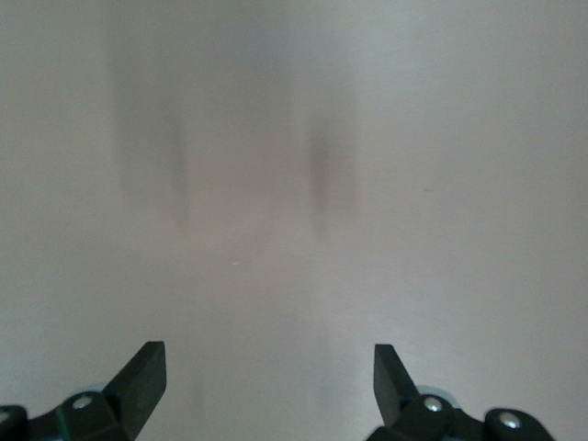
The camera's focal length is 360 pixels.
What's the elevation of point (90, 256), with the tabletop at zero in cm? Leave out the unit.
0.0
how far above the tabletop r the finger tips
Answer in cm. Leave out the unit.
8.4
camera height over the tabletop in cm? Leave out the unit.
23.7
